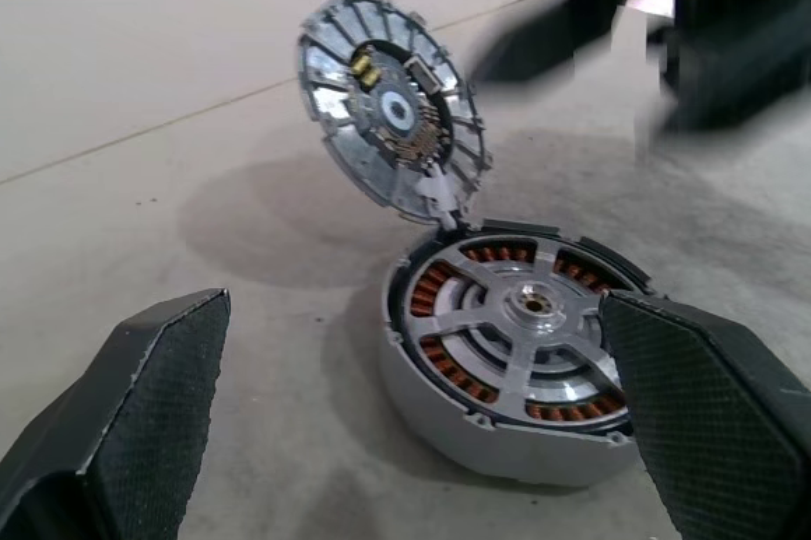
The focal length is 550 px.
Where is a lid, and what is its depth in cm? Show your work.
Position in the image: (385, 91)
Edges: (316, 12), (467, 200)
Size in the image = √((467 - 316)² + (200 - 12)²) = 241 px
True size ≈ 8.6 cm
Depth = focal length · true size / size in the image = 550 · 8.6 / 241 = 19.6 cm
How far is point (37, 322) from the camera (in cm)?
19.0
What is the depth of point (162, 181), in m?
0.26
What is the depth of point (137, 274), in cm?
21.2
